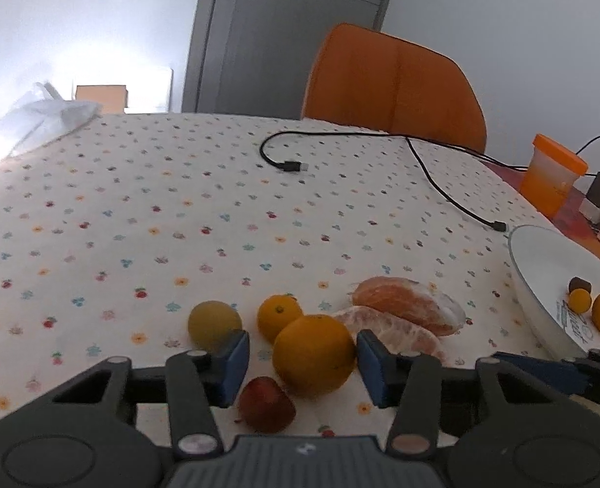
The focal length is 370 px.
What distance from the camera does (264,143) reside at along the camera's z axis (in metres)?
0.383

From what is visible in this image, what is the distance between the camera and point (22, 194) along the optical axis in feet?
0.748

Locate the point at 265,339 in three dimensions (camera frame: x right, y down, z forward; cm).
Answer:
(-1.8, 4.9, 18.3)

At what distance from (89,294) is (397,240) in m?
0.231

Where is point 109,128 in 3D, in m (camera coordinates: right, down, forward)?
(-0.212, -0.130, 0.352)

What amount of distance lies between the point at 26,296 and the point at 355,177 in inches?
12.54

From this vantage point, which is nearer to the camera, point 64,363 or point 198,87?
point 64,363

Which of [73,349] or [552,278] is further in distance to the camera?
[552,278]

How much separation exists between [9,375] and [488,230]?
0.423m

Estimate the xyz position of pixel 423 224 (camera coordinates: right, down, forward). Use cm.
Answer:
(11.6, -1.9, 32.9)

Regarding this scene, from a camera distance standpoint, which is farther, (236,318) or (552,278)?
(552,278)

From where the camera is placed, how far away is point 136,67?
4.364ft

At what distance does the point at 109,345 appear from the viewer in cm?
15.7

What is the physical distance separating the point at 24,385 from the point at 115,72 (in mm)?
1582

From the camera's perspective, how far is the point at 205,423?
6.5cm

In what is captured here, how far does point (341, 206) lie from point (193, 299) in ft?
0.548

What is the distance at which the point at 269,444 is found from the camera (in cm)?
5.8

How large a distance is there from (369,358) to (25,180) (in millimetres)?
302

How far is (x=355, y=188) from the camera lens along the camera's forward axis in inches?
14.06

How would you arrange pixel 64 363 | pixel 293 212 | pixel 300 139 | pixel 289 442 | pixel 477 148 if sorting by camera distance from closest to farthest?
pixel 289 442, pixel 64 363, pixel 293 212, pixel 300 139, pixel 477 148

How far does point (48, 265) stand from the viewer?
0.602 ft

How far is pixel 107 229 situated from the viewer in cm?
22.3

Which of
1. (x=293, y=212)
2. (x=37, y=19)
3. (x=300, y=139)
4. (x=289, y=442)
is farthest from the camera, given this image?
(x=37, y=19)
